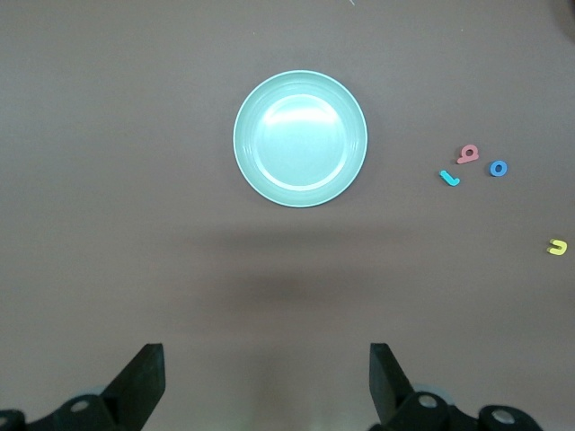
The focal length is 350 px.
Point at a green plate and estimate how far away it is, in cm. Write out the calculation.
Pixel: (300, 130)
Opposite edges: (300, 70), (300, 206)
Apparent size = 206 - 70 = 136 px
Actual size ≈ 19.8 cm
Depth = focal length × actual size / apparent size = 350 × 19.8 / 136 = 51.0 cm
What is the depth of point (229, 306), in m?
0.591
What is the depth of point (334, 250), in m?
0.568
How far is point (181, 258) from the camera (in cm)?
57.8
